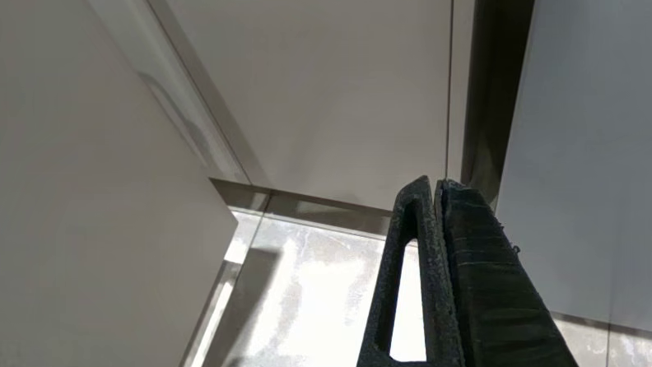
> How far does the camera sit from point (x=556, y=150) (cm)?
45.0 cm
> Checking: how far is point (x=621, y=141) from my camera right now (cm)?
41.3 cm
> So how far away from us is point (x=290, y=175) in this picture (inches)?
33.0 in
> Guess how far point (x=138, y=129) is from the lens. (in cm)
61.0 cm
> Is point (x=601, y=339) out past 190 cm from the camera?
no
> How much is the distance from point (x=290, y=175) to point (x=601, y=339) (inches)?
22.2 in
